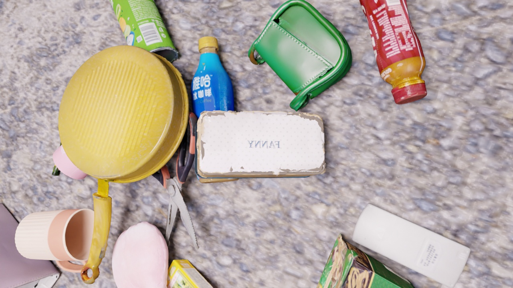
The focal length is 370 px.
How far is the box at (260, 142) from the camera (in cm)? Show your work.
Endpoints: (196, 146), (324, 146)
Actual size ≈ 17.1 cm
Size in the image = 324 − 196 = 128 px
Distance from the camera = focal length × actual size ÷ size in the image = 370 × 17.1 ÷ 128 = 49.4 cm
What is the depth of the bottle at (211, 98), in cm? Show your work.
Endpoints: (208, 36), (218, 182)
Actual size ≈ 21.8 cm
Size in the image = √((218 − 208)² + (182 − 36)²) = 146 px
Distance from the camera = focal length × actual size ÷ size in the image = 370 × 21.8 ÷ 146 = 55.2 cm
